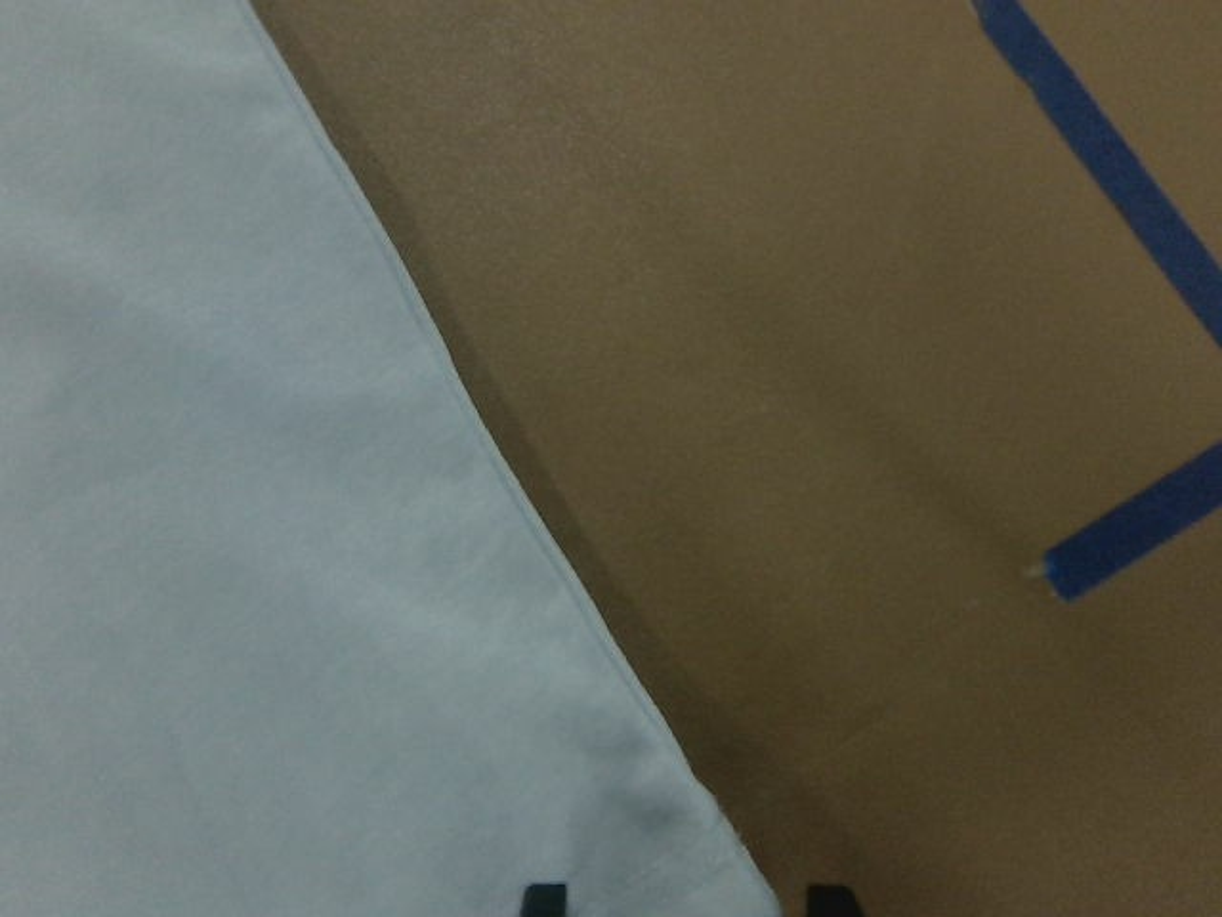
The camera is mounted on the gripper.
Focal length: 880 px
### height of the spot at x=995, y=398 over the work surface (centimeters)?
0.0

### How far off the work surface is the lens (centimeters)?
17.4

